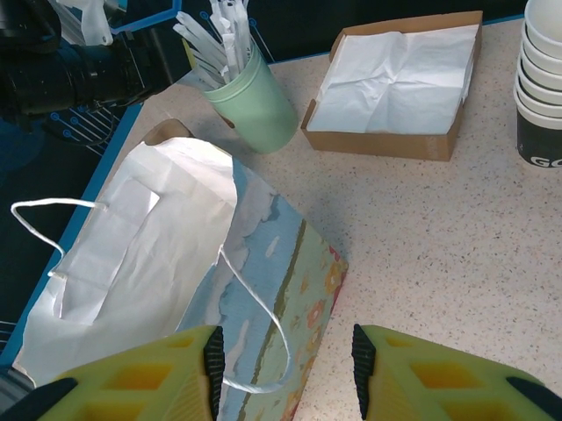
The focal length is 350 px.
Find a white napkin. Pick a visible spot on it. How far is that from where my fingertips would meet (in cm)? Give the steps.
Where the fingertips would meet: at (287, 341), depth ≈ 9.3 cm
White napkin: at (392, 82), depth ≈ 49.0 cm
Ahead = object depth − fingertip depth = 49.0 − 9.3 = 39.7 cm
Right of the fingertips ≈ 15.7 cm
Down from the fingertips ≈ -22.3 cm
Total distance = √(ahead² + right² + down²) = √(39.7² + 15.7² + (-22.3)²) = 48.2 cm
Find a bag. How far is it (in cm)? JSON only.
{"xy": [188, 231], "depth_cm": 37.5}
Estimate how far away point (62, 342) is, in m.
0.280
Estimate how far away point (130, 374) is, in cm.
7.1
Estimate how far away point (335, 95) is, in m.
0.523
